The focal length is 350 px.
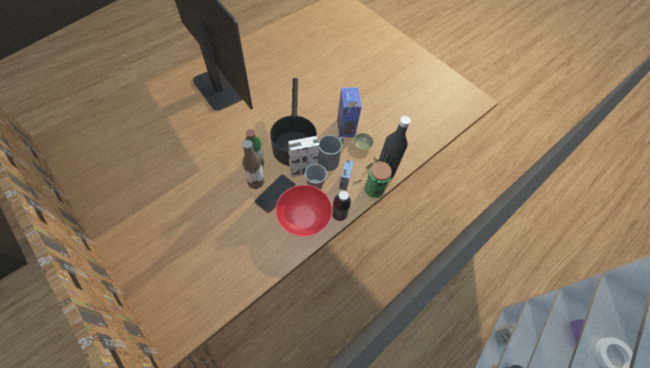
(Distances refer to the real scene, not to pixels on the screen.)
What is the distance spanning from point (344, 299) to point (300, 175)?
96.3 cm

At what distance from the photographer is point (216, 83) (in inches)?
55.09

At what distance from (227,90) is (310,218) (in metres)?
0.68

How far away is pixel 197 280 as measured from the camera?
1072 millimetres

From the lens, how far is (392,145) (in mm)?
1120

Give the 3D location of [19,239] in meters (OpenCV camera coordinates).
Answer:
(-1.747, 0.319, 1.991)

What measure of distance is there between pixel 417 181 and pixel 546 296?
0.99m

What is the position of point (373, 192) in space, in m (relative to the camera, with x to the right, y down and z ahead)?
(0.169, 0.030, 1.211)

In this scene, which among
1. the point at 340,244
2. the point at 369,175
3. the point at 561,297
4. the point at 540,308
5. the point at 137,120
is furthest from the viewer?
the point at 340,244

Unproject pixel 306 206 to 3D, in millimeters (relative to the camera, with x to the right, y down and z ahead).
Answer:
(-64, 77, 1213)

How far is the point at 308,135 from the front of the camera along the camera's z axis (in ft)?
4.46

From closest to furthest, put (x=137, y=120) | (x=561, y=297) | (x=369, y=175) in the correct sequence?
(x=369, y=175) → (x=137, y=120) → (x=561, y=297)

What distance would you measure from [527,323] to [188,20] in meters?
2.02

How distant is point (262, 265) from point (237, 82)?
630mm

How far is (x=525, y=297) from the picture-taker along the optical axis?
6.556 feet

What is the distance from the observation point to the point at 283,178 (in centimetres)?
125.8

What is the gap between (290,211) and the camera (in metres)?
1.20

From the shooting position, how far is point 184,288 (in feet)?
3.47

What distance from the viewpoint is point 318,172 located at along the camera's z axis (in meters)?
1.24

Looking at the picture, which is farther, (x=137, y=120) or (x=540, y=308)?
(x=540, y=308)

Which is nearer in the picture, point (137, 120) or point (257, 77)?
point (137, 120)

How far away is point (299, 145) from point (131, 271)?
2.138ft

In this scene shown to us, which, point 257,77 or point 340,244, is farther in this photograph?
point 340,244
